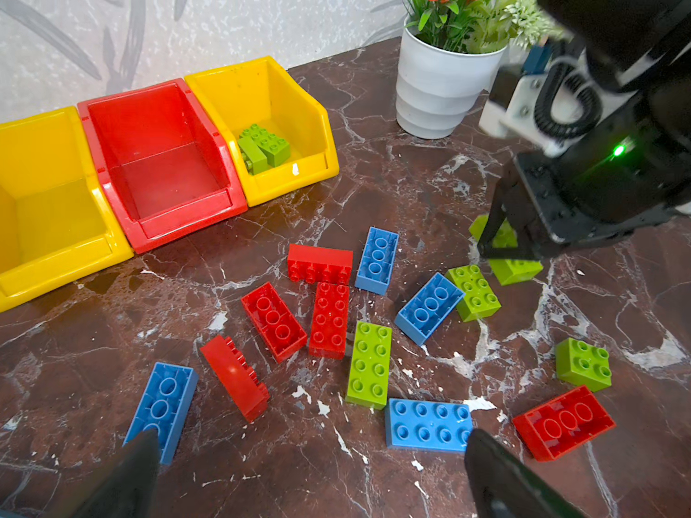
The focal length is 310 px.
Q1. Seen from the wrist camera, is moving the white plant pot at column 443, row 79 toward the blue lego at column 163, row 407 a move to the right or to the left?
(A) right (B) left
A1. B

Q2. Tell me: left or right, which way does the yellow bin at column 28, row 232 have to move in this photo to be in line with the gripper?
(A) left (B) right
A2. B

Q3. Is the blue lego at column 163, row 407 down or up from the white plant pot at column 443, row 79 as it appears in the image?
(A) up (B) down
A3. B

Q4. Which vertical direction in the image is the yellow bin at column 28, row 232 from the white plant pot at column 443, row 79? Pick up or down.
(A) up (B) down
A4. B

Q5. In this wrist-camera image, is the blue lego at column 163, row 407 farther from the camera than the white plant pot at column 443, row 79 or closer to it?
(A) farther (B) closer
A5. B

